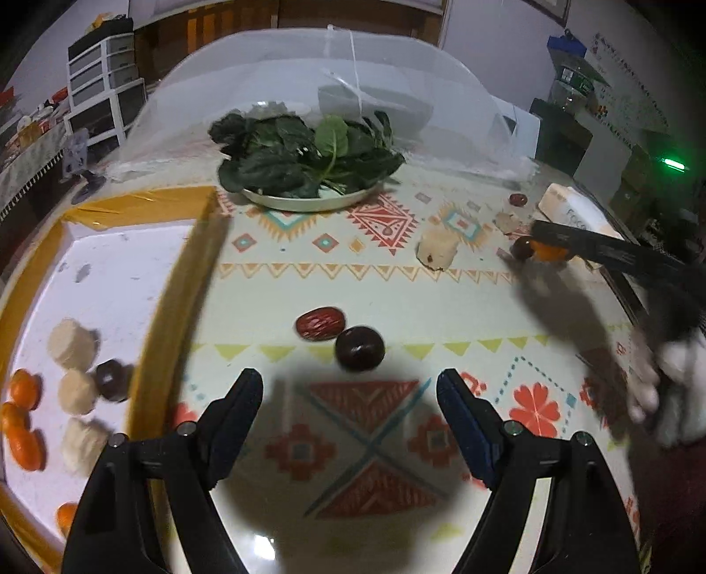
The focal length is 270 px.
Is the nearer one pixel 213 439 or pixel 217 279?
pixel 213 439

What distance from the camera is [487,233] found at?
0.887 feet

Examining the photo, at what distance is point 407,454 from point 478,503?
0.190ft

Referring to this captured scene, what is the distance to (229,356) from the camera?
0.155m

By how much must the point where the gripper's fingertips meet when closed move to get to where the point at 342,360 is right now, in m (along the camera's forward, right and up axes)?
(0.020, -0.004, 0.000)

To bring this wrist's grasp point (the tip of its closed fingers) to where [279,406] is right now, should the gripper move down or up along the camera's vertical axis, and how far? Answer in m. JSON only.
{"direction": "down", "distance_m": 0.026}

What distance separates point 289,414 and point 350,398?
0.119 feet

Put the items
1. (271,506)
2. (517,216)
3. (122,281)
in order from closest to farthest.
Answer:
(271,506)
(122,281)
(517,216)

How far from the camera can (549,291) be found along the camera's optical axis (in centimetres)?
23.0

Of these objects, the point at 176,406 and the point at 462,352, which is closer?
the point at 176,406

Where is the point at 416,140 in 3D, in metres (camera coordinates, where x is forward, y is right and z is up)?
(0.332, 0.095, 0.227)

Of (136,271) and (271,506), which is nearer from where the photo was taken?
(271,506)

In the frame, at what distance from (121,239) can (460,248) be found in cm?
34.2

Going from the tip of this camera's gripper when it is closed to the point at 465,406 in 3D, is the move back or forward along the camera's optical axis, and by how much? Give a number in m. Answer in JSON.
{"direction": "back", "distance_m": 0.050}

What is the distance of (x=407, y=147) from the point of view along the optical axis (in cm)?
33.8

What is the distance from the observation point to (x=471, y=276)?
223 millimetres

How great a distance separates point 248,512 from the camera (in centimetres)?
10.2

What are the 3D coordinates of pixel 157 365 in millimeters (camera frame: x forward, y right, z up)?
(114, -102, -35)

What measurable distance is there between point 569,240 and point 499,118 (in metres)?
0.303

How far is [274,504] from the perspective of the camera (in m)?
0.107

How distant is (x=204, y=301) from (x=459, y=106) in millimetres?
447

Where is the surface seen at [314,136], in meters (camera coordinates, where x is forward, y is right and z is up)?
(0.225, -0.034, 0.157)

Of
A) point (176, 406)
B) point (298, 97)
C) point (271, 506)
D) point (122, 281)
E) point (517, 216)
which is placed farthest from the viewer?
point (298, 97)

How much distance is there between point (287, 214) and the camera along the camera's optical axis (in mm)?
243

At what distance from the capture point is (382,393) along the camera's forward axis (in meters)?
0.153

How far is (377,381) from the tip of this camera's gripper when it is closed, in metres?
0.035

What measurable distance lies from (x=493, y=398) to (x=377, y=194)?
0.762 feet
